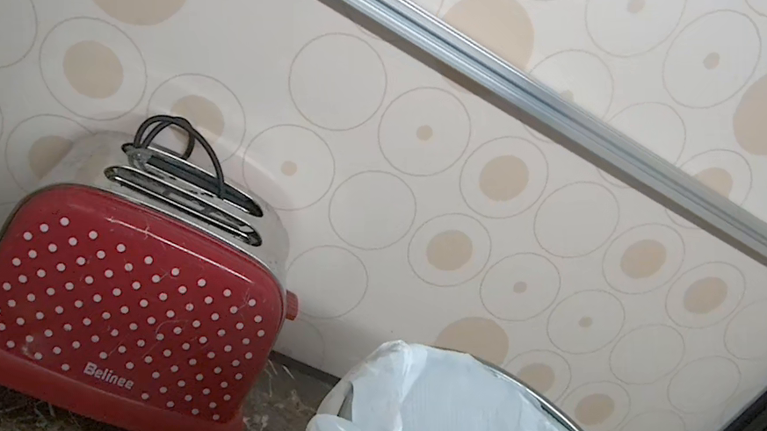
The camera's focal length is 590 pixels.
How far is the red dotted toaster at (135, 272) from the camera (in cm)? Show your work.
True size ≈ 24.0 cm
Opposite edges: (10, 216), (275, 335)
Apparent size = √((275 - 10)² + (335 - 216)²) = 290 px
Depth = focal length × true size / apparent size = 590 × 24.0 / 290 = 48.8 cm
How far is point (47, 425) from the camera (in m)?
0.52
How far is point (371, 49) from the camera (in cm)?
61.5
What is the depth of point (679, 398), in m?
0.86
